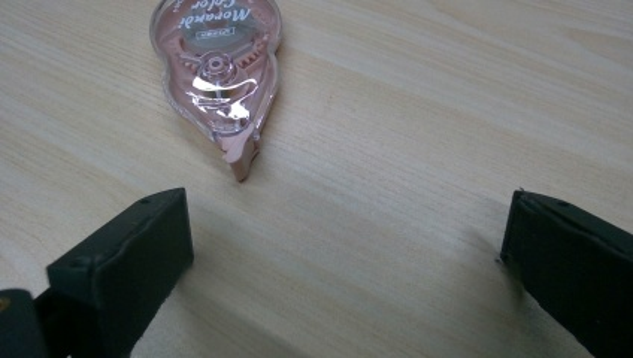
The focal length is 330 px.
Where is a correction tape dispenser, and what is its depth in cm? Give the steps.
Position in the image: (217, 36)
Opposite edges: (164, 90), (275, 90)
Apparent size = 275 − 164 = 111 px
Real size ≈ 3.9 cm
Distance from the camera = focal length × real size / apparent size = 330 × 3.9 / 111 = 11.6 cm
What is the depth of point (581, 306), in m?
0.064
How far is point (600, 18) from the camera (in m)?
0.146
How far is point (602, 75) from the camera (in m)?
0.131
